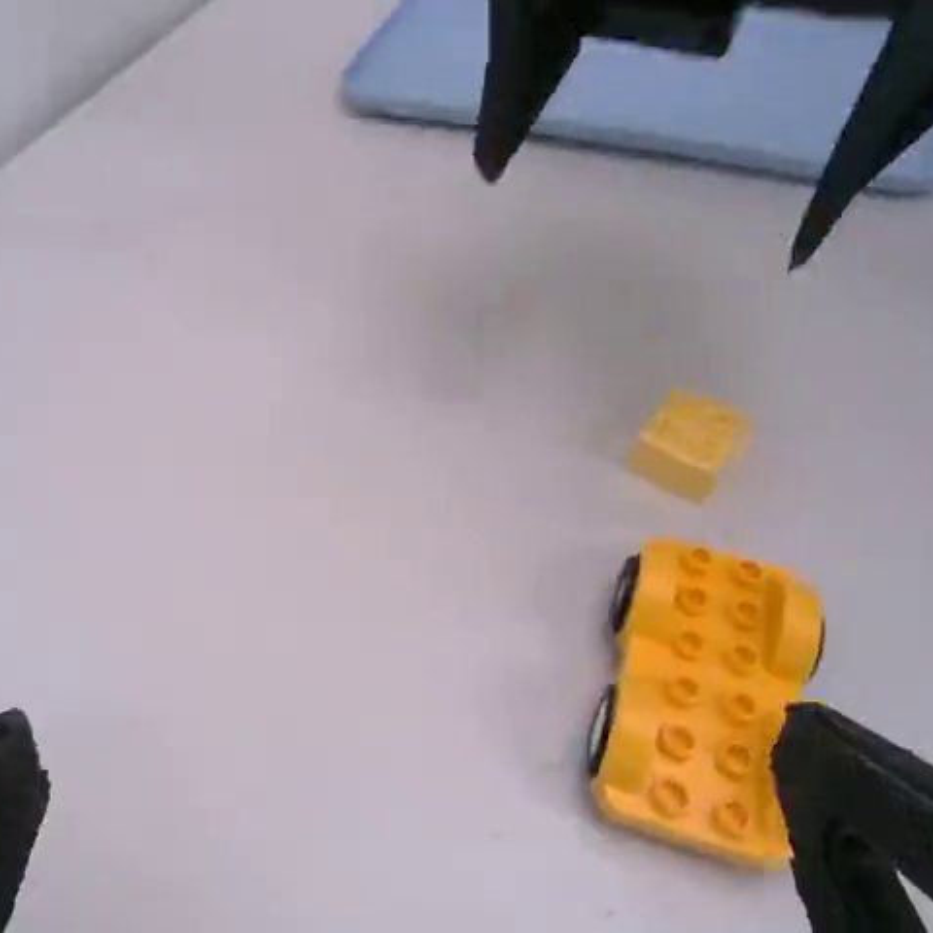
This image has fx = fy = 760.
Before the grasp: does the yellow block near 689,444 fit within a 2 cm grip aperture?
No
I'd like the distance from the camera to the yellow block near 689,444. Use centimeters. Tell me briefly.
28.9 cm or so.
